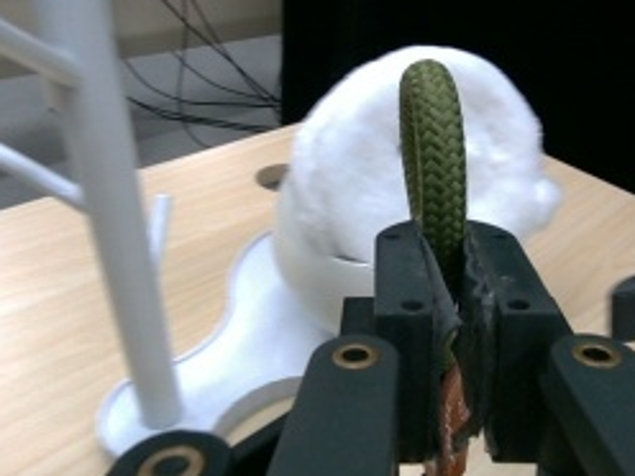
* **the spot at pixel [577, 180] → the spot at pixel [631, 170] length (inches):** 19.3
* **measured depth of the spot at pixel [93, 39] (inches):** 6.8
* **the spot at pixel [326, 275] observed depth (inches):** 10.7
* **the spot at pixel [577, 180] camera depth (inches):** 20.6
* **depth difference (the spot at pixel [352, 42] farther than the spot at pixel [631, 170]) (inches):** 17.1
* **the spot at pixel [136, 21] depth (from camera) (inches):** 63.0
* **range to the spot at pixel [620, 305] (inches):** 6.7
